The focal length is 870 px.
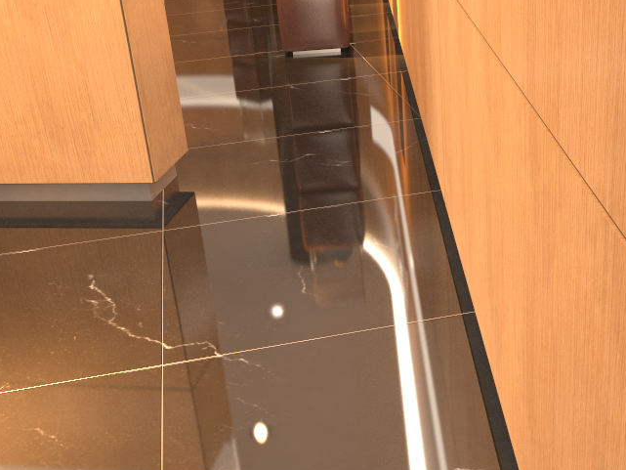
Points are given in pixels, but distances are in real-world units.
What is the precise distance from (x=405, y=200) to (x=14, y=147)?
5.46 feet

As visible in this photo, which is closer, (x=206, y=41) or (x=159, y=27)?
(x=159, y=27)

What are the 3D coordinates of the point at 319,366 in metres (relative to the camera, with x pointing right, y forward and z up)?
(0.02, 2.46, -0.37)

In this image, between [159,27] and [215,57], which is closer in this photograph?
[159,27]

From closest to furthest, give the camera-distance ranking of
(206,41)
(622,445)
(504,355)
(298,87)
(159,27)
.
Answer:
(622,445), (504,355), (159,27), (298,87), (206,41)

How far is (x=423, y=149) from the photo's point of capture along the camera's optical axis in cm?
406

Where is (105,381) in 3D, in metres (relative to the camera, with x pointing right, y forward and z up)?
(-0.59, 2.51, -0.42)

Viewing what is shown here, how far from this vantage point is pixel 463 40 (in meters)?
2.26

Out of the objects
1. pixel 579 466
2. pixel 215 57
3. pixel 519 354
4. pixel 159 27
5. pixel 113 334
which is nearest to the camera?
pixel 579 466

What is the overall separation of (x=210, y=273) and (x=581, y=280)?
2.06m

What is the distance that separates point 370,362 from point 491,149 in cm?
82

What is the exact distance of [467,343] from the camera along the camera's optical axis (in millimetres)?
2492

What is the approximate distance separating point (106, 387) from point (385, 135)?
7.36 ft

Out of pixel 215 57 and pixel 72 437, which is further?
pixel 215 57

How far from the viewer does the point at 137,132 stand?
3582 millimetres

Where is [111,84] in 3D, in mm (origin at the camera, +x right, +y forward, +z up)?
(-800, 3514, 600)

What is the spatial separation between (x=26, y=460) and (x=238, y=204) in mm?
1629

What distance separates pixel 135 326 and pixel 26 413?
475mm

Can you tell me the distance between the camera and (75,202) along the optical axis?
12.6 feet

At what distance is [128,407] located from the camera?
7.79ft

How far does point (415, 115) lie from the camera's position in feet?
14.9

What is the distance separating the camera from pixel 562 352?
1.30m

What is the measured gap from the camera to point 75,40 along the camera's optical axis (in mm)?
3467
